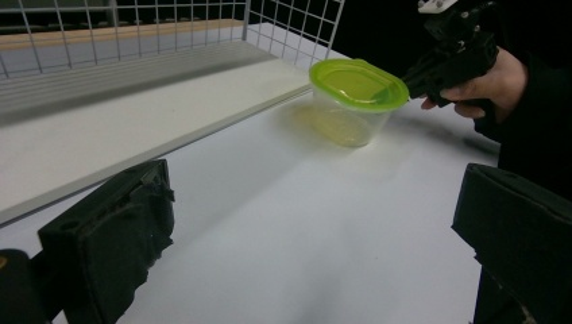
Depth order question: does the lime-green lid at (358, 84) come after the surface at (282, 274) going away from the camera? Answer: yes
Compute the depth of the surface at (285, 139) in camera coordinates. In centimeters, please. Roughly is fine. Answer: 30 cm
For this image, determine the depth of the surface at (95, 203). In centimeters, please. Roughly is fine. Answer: 6 cm
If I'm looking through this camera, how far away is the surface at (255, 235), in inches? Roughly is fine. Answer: 8 in
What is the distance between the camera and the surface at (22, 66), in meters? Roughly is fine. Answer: 0.30 m
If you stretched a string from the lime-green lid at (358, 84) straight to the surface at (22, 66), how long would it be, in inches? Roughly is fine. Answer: 14 in
